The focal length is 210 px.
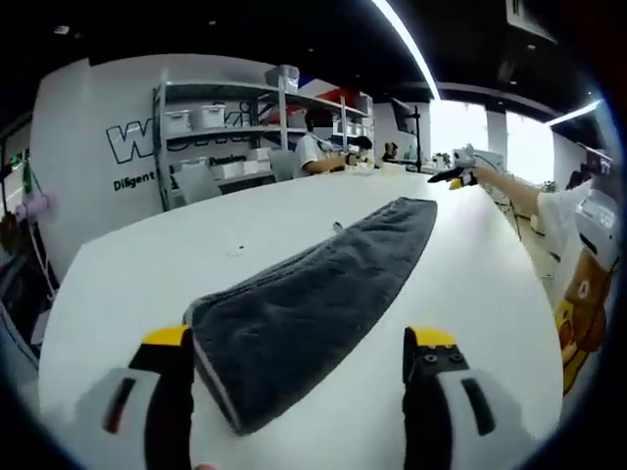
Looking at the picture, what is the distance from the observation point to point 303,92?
3.390 m

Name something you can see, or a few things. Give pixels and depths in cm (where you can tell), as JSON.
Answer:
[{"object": "dark grey towel", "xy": [318, 299], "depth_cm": 22.9}, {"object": "metal shelving rack", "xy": [245, 123]}, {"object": "white counter", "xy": [148, 283], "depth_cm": 27.5}, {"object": "seated person", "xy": [318, 152], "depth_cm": 168.1}]

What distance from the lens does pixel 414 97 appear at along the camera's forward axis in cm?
454.3

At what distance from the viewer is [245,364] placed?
141 mm

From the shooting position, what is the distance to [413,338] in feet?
0.300

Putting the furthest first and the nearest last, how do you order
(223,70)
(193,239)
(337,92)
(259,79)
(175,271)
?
1. (337,92)
2. (259,79)
3. (223,70)
4. (193,239)
5. (175,271)

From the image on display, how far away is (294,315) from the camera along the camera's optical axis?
202 mm

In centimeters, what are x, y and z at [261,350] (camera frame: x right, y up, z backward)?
(-4.2, -9.9, -15.8)

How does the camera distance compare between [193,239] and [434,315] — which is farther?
[193,239]

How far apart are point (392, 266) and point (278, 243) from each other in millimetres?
223

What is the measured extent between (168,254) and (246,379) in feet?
1.207

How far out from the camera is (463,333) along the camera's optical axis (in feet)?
0.544

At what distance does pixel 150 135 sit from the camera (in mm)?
1618

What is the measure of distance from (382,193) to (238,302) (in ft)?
2.466

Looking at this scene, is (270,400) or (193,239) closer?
(270,400)

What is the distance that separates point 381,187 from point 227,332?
0.924 metres

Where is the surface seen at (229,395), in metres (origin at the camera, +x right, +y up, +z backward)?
(-0.058, -0.116, -0.109)

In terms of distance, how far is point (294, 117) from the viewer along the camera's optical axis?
10.022ft
